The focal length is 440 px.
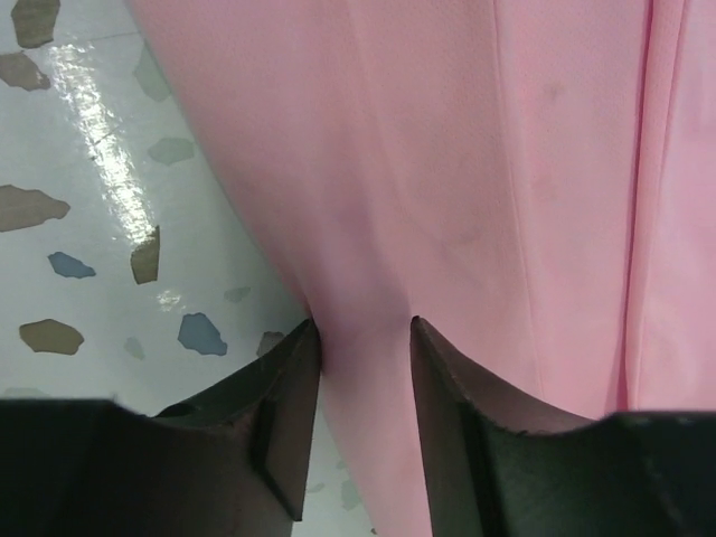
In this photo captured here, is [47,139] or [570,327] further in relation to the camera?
[570,327]

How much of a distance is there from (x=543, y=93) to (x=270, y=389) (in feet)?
0.390

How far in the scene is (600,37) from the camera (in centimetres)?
13.3

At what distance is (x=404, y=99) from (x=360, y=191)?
2.9cm

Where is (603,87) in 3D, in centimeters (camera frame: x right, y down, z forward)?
(7.6, -6.0, 14.0)

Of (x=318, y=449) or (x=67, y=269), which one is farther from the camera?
(x=318, y=449)

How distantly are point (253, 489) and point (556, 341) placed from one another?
15.0 cm

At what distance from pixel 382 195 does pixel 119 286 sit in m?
0.083

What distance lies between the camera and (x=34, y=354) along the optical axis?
12.9 cm

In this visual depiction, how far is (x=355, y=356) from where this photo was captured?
0.157m

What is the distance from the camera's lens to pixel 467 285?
158 millimetres

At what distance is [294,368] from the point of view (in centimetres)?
10.2

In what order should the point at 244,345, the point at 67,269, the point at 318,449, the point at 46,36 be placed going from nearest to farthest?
the point at 46,36 < the point at 67,269 < the point at 244,345 < the point at 318,449

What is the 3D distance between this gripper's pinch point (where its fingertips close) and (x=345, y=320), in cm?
0.7

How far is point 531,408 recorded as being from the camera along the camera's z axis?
0.242ft

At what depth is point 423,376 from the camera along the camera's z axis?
0.114 meters

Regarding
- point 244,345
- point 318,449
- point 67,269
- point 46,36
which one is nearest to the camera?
point 46,36

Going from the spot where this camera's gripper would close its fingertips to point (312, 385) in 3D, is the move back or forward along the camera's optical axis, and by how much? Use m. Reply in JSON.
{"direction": "back", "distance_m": 0.020}

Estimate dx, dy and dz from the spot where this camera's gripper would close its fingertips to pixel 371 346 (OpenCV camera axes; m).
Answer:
(0.003, 0.007, 0.008)

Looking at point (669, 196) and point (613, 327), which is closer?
point (669, 196)

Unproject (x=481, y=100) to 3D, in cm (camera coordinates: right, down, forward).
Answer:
(3.4, -5.2, 13.0)

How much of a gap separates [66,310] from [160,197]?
0.044 meters

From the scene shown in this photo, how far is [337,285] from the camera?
0.472 ft

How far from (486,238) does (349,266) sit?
48mm

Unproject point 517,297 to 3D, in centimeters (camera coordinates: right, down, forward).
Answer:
(5.7, 0.8, 16.5)

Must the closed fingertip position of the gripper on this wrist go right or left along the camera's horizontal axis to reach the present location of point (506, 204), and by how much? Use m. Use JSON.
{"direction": "right", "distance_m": 0.048}

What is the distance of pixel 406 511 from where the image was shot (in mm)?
203
